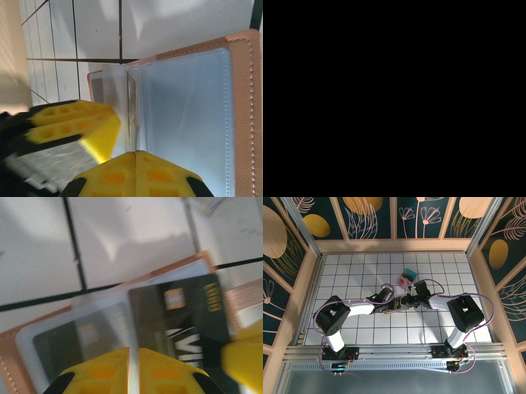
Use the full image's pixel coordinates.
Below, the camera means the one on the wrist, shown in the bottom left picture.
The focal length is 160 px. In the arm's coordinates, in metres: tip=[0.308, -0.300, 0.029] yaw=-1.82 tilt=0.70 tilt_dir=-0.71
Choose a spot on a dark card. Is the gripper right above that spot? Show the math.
Dark card: at (181, 316)
Going straight down, the gripper lands at: (124, 350)
Error right in the picture ≈ 0.027 m
Error up in the picture ≈ 0.022 m
Picture right, in the arm's axes = (cos(yaw), sin(yaw)) = (cos(-1.82), sin(-1.82)) = (-0.247, -0.969)
Picture up, in the arm's axes = (-sin(yaw), cos(yaw)) = (0.969, -0.247)
Move = error right × picture right + error up × picture up = 0.027 × (-0.247, -0.969) + 0.022 × (0.969, -0.247) = (0.015, -0.032) m
Goal = tip + move = (0.308, -0.300) + (0.015, -0.032) = (0.323, -0.332) m
Distance to move = √(0.015² + (-0.032)²) = 0.035 m
Lined up (within 0.02 m)? 0.035 ≥ 0.02, so no
